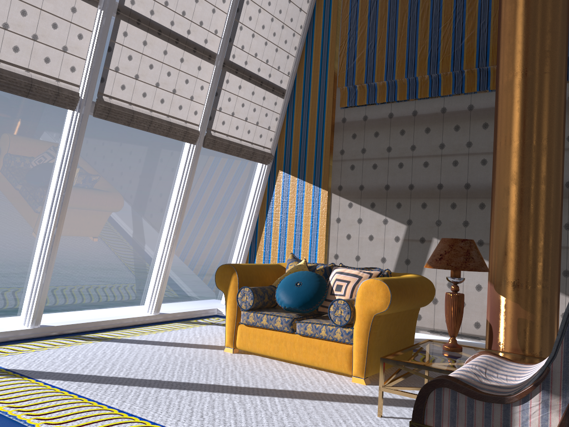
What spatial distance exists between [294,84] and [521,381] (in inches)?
220

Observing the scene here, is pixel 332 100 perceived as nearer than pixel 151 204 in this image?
Yes

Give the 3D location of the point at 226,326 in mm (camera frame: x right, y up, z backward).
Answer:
(-636, -1003, -4607)

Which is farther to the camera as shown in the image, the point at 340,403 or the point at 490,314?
the point at 490,314

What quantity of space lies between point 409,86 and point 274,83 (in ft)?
6.00

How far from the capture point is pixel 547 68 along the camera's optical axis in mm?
3599

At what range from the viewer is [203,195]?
101ft

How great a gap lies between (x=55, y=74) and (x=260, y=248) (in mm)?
3608

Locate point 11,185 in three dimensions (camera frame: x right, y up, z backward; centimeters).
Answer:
(-1367, 161, -2379)

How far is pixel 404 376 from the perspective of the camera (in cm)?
339

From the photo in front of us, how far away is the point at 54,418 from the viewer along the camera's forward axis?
273cm

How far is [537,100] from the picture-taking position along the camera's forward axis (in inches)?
141

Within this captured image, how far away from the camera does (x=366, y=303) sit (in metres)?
3.80

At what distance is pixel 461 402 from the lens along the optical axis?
2.03 m

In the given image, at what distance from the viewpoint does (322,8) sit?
6820mm

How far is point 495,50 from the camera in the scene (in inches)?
212

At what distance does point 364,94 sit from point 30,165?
2286 cm

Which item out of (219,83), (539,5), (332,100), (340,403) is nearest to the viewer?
(340,403)

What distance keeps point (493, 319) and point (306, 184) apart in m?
3.54

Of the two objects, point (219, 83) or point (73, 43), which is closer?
point (73, 43)

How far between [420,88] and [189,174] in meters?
2.95

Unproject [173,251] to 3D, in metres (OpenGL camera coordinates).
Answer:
(-1.47, -0.39, -5.98)

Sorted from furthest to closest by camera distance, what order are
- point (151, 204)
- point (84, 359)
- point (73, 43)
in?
point (151, 204) → point (73, 43) → point (84, 359)
